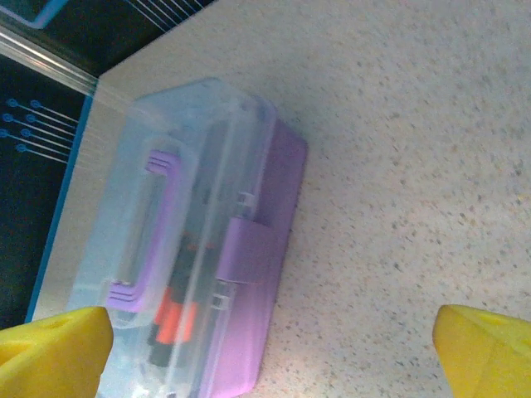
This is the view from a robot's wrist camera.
approach-axis distance from the jaw tips to the purple handle at column 126, row 298	4.5 inches
the purple handle at column 126, row 298 horizontal offset from tool tip	Left: 4.2 inches
the case at column 185, row 250 lateral offset from the gripper axis	Left: 2.4 inches
the case at column 185, row 250 depth along approach from fingertips	5.2 inches
